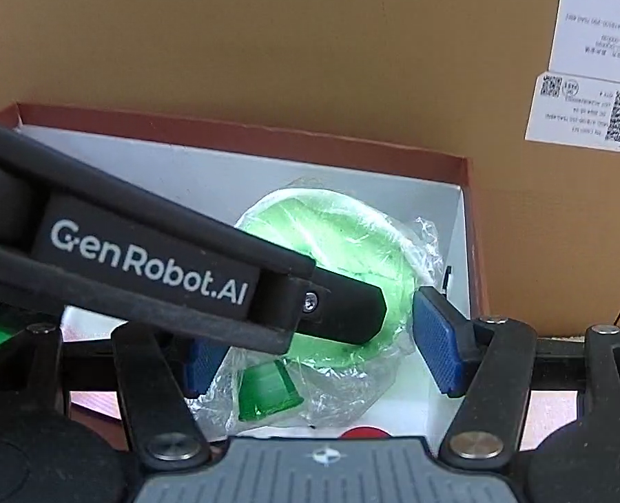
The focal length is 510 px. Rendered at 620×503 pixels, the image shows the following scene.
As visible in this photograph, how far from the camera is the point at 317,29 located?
24.1 cm

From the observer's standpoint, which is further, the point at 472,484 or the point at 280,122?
the point at 280,122

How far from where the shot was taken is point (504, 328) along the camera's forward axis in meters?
0.10

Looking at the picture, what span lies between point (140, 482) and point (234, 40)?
23.8 centimetres

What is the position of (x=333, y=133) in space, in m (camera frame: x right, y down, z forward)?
(0.013, -0.064, 0.273)

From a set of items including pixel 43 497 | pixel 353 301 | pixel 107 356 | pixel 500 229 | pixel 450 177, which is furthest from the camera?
pixel 500 229

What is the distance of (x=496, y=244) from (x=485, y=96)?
0.10 m

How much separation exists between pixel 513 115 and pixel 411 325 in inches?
6.64

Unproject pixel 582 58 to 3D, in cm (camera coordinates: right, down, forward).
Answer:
(14.2, -9.5, 22.6)

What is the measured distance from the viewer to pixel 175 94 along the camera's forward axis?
273 millimetres

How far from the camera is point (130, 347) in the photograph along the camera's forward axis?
0.09 meters

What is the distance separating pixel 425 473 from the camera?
5.8 centimetres

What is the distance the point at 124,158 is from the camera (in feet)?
0.96

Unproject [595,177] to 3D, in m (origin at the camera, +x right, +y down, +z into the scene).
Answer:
(0.165, -0.038, 0.264)

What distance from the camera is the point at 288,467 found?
0.195 feet

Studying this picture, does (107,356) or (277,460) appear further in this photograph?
(107,356)

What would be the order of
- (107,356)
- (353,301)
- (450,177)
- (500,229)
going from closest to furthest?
(107,356) < (353,301) < (450,177) < (500,229)

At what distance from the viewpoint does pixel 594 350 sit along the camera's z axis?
8.0 centimetres

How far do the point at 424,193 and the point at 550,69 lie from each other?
94 millimetres

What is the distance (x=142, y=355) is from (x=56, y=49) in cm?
26.2

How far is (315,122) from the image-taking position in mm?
271

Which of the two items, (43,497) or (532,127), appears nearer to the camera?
(43,497)

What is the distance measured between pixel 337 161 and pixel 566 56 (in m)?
0.13
